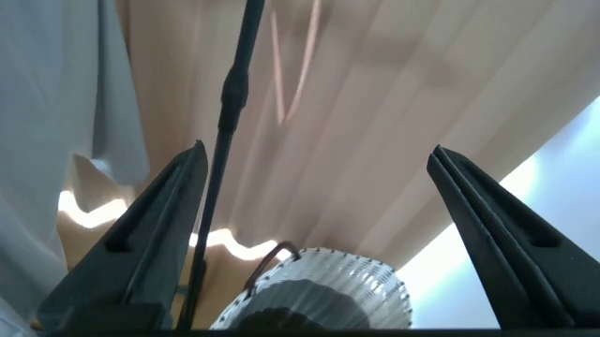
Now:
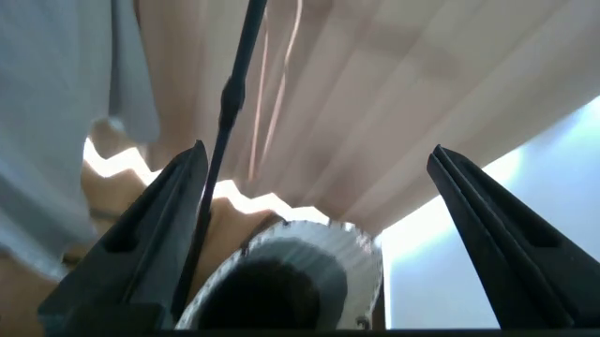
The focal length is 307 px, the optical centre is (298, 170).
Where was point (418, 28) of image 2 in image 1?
[416, 36]
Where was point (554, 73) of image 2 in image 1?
[556, 71]
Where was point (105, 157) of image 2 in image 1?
[86, 210]
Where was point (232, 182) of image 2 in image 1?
[227, 230]
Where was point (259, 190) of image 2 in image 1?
[257, 237]
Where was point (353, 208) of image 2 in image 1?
[361, 247]
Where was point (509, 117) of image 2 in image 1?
[516, 124]
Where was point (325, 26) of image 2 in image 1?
[323, 40]
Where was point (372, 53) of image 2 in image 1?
[371, 67]
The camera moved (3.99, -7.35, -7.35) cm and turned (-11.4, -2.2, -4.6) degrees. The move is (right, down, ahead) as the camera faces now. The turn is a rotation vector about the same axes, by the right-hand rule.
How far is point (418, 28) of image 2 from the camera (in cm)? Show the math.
Match in image 1: (416, 36)
Lens distortion: small
With the camera's turn undone = (416, 36) rotated by (11.4, 2.2, 4.6) degrees = (459, -36)
Shift in y = -36 − 28 = -64 px
Pixels from centre = -36 − 170 = -206 px
Depth = (focal length × move down − pixels from centre × move ahead) / shift = (307 × (-7.35) − (-206) × (-7.35)) / (-64) = (-2256.45 − 1514.1) / (-64) = -3770.55 / (-64) = 58.9 cm
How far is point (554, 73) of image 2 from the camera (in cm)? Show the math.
Match in image 1: (556, 71)
Lens distortion: small
With the camera's turn undone = (556, 71) rotated by (11.4, 2.2, 4.6) degrees = (611, 18)
Shift in x = 611 − 554 = 57 px
Pixels from centre = 611 − 298 = 313 px
Depth = (focal length × move right − pixels from centre × move ahead) / shift = (307 × 3.99 − 313 × (-7.35)) / 57 = (1224.93 − (-2300.55)) / 57 = 3525.48 / 57 = 61.9 cm
